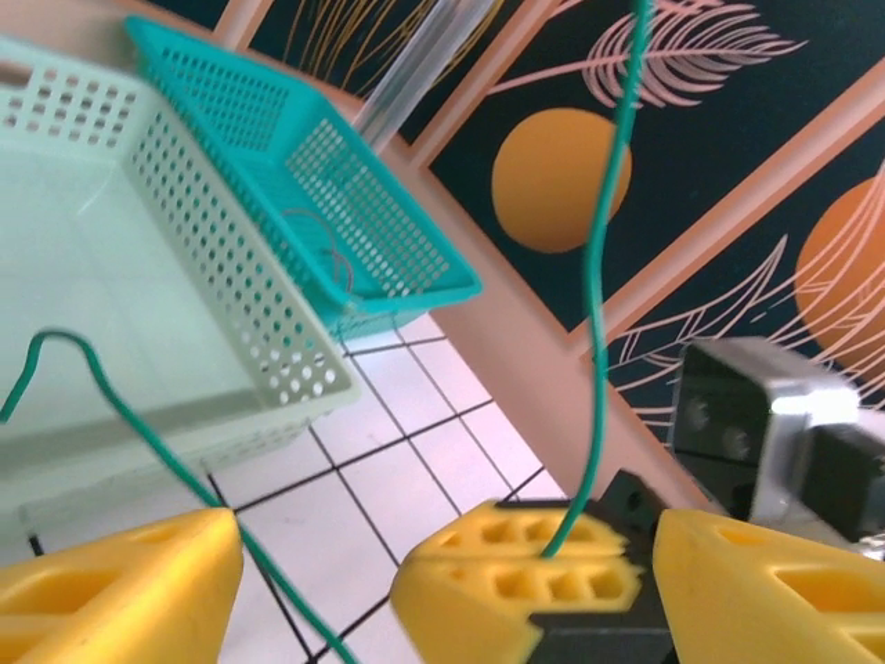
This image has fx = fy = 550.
* **the white basket at pixel column 130, row 248 side-to-side offset (centimeters; use signs: + is right):** -25.0
